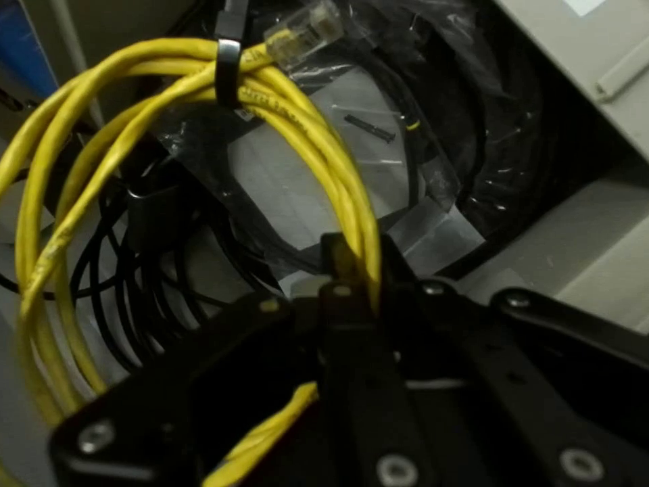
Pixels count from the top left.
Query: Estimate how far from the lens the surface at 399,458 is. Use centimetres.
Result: approximately 6.9cm
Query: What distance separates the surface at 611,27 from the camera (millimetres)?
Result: approximately 158mm
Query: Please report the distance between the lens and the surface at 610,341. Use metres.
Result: approximately 0.109m
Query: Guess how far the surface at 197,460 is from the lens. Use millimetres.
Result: approximately 86mm
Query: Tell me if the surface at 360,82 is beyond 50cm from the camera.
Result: nope
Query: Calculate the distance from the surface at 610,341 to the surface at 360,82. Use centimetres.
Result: approximately 18.5cm
